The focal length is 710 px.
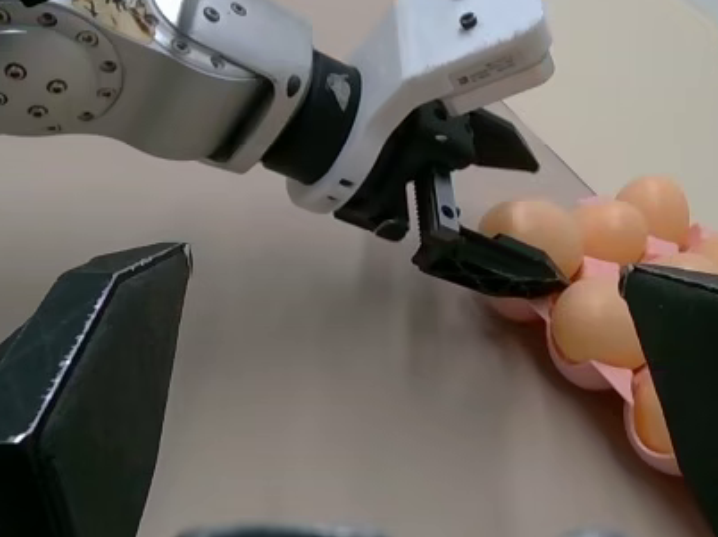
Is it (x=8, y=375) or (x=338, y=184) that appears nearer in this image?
(x=8, y=375)

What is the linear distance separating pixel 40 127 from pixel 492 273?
17.2 cm

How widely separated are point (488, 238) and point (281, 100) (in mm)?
98

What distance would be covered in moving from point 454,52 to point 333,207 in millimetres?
77

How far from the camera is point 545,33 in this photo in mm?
217

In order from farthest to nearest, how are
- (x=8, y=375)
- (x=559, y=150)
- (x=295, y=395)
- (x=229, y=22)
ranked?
(x=559, y=150) → (x=295, y=395) → (x=229, y=22) → (x=8, y=375)

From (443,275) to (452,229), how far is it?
31 mm

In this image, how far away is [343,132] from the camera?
25.1cm

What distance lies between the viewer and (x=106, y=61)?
0.678ft

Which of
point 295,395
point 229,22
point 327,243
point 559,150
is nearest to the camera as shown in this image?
point 229,22

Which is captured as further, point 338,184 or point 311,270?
point 311,270

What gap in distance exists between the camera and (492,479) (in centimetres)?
26.5

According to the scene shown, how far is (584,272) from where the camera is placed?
0.31 m

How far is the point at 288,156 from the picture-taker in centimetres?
25.6

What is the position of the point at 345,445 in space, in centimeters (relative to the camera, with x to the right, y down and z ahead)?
(-0.5, 6.5, 26.4)

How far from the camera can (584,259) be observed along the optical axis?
32.0 cm

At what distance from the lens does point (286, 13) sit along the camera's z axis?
242 millimetres

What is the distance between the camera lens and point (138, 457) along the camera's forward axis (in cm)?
7.9

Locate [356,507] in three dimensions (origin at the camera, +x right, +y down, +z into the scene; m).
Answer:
(-0.001, 0.082, 0.246)

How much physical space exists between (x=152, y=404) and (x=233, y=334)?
20.8 centimetres

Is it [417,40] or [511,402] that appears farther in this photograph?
[511,402]

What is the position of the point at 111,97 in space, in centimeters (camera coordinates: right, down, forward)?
(-7.8, -5.4, 21.8)

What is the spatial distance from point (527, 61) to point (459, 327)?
13.4 centimetres
